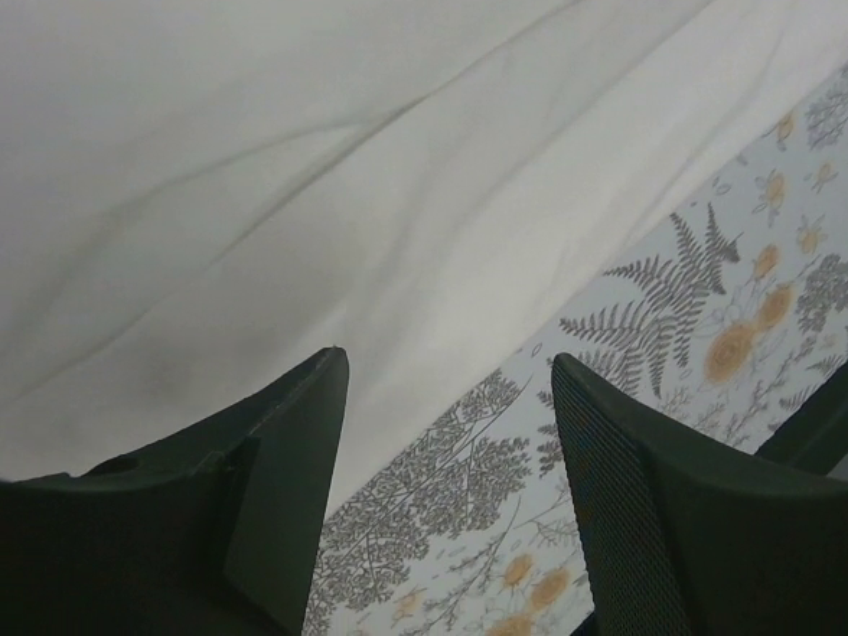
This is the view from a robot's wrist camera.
[request] Sideways move to line up with the white cloth at pixel x=277, y=152, please. Answer in millimeters. A rough figure will do.
[reply] 50 to the left
[request] The white cloth at pixel x=277, y=152: how far in front of the fingers, along the direction the hand points in millimeters? A rough figure will do. Digits only.
[reply] 58
